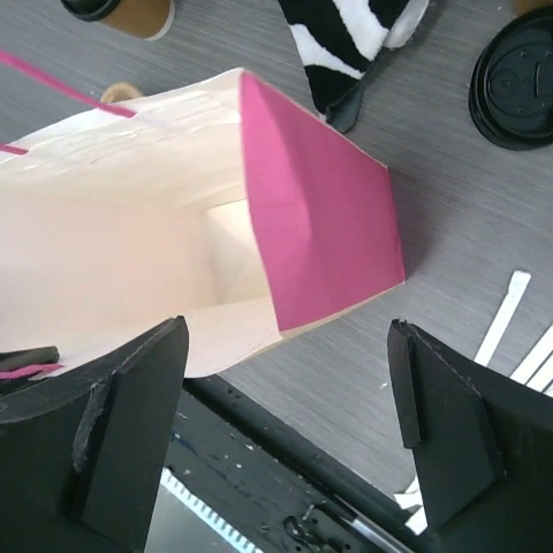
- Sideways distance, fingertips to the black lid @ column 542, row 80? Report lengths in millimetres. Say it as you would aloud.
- Right: one hundred eighty millimetres.
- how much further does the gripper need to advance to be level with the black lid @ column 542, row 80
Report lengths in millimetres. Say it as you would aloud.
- Two hundred thirty-five millimetres.
